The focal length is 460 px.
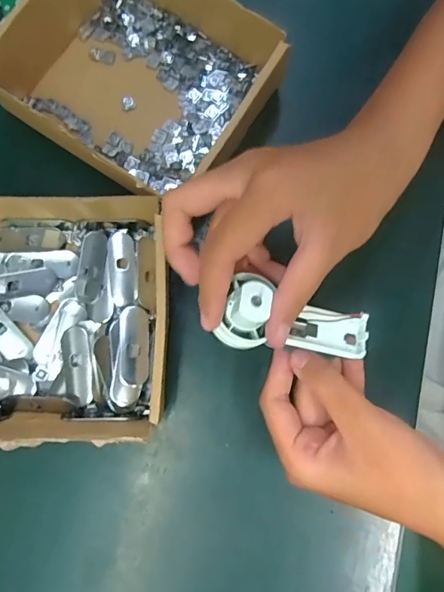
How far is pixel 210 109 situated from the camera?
1.092 feet

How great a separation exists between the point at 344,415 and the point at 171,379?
121 mm

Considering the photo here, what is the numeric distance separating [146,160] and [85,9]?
0.420ft

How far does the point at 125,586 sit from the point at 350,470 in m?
0.165

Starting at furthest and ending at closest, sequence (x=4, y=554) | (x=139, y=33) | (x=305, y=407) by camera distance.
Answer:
(x=139, y=33) > (x=4, y=554) > (x=305, y=407)

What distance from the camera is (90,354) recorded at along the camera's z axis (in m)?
0.301

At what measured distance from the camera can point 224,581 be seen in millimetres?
301

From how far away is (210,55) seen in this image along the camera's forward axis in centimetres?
33.6

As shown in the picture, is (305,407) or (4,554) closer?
(305,407)

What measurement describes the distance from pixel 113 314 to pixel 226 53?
8.35 inches

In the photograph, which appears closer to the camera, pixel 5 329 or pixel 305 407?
pixel 305 407

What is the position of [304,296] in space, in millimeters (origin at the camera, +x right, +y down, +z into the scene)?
(42, 0, 233)

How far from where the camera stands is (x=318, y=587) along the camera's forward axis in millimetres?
296

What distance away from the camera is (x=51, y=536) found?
309 millimetres

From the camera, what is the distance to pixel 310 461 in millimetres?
251

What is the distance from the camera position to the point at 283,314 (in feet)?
0.765

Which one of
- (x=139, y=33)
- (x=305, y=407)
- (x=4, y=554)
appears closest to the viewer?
(x=305, y=407)

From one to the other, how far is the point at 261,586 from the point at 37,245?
0.879 ft

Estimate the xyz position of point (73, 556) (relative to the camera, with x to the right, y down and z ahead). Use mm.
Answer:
(-96, 168, 307)

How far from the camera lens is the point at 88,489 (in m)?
0.311

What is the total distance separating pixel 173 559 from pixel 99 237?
216 mm

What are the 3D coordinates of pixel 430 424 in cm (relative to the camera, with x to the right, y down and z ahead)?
(17.8, 10.8, 39.4)
